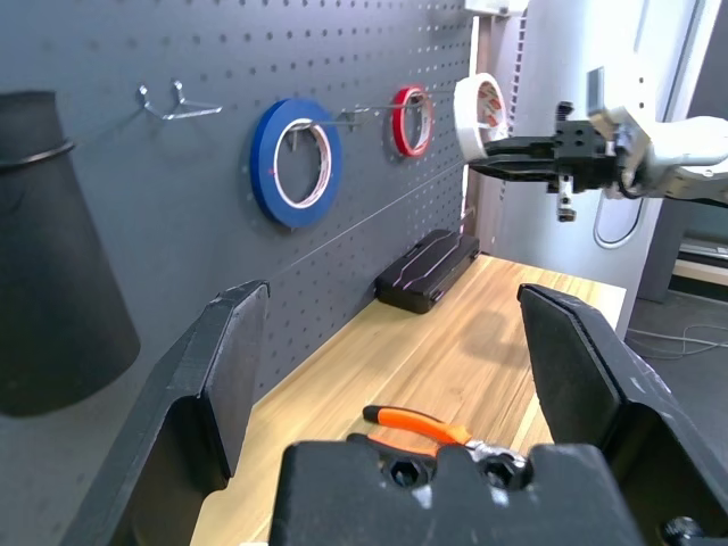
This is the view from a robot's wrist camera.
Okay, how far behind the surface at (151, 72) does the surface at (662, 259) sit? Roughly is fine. 50 inches
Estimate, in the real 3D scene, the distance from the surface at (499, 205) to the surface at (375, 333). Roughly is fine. 27 inches
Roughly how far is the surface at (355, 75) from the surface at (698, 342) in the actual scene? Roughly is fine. 58 inches
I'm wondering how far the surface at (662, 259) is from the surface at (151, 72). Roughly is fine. 68 inches
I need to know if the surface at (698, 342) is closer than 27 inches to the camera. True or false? false
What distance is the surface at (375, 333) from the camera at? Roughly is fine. 21 inches
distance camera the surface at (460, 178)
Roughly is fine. 31 inches
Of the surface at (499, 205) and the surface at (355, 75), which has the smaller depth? the surface at (355, 75)
